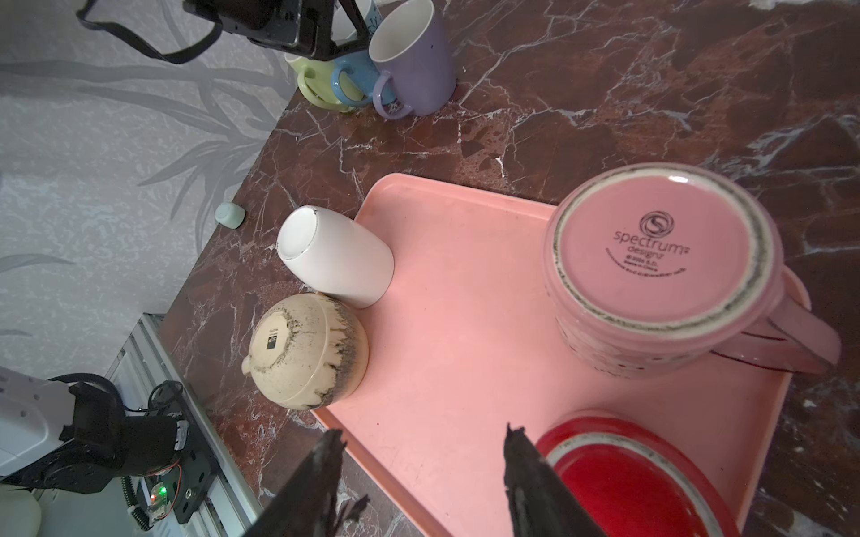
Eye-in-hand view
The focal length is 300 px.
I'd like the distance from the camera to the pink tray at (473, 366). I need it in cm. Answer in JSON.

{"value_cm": 26.4}

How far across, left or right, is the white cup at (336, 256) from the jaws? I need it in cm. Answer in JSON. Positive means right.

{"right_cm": -7.9}

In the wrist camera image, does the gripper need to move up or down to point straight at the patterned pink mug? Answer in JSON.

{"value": "up"}

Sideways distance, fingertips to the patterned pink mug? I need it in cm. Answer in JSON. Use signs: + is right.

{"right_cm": 10.2}

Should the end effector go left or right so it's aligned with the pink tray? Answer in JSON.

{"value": "right"}

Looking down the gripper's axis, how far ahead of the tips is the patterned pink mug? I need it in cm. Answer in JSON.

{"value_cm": 5.3}

